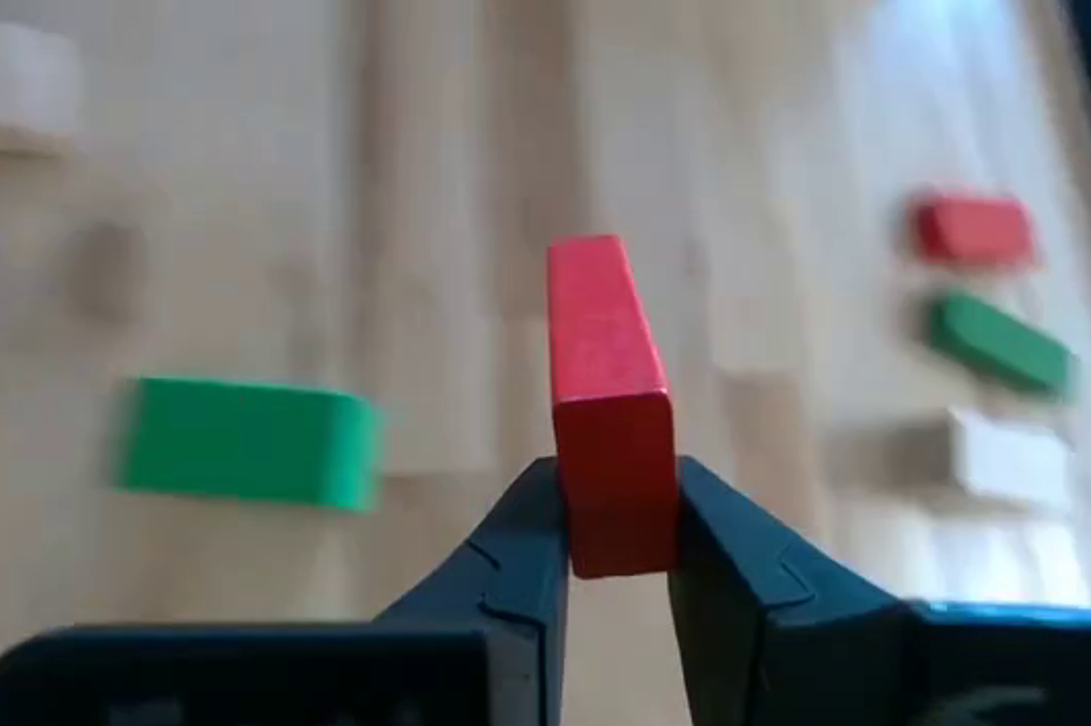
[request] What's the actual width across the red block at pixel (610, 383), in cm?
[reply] Maybe 1.4 centimetres.
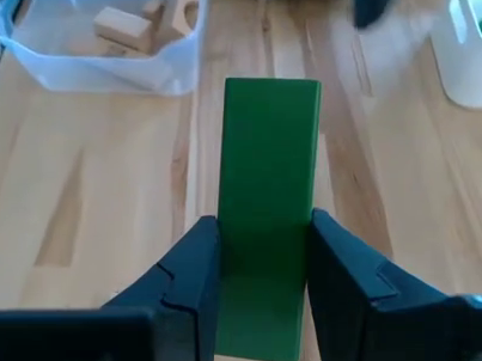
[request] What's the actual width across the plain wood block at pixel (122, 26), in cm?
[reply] Maybe 3.6 centimetres.
